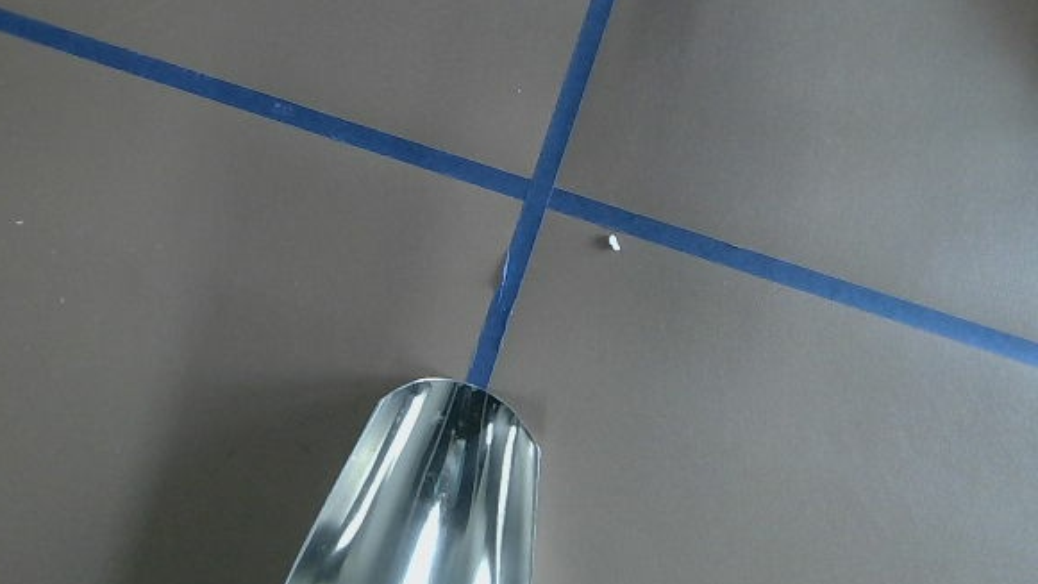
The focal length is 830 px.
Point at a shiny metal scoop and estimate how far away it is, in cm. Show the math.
Pixel: (417, 556)
Endpoints: (320, 514), (534, 526)
Size in pixels = √((534 − 320)² + (526 − 514)²) = 214 px
Actual size ≈ 8.8 cm
Distance from the camera = focal length × actual size / size in pixels = 830 × 8.8 / 214 = 34.1 cm
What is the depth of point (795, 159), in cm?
36.6
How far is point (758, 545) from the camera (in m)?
0.35
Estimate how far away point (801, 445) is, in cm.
35.8
